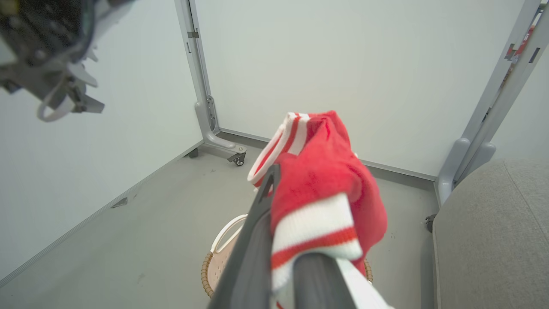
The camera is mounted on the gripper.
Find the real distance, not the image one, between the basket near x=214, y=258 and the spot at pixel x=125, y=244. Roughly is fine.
~37 centimetres.
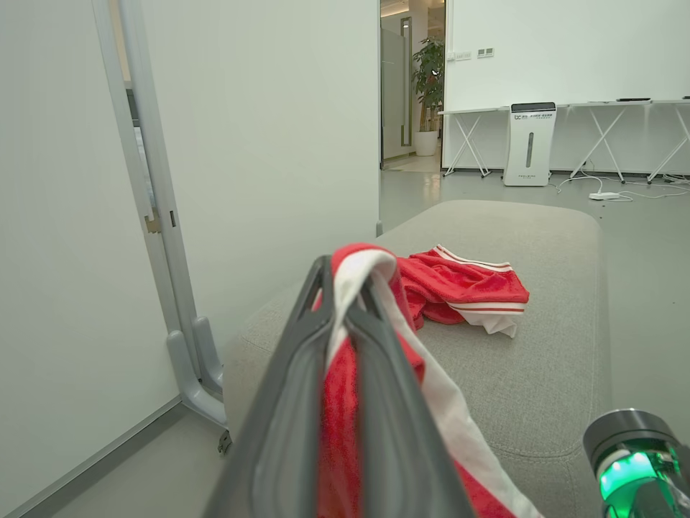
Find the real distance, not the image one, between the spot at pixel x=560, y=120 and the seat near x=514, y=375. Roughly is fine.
~324 centimetres.
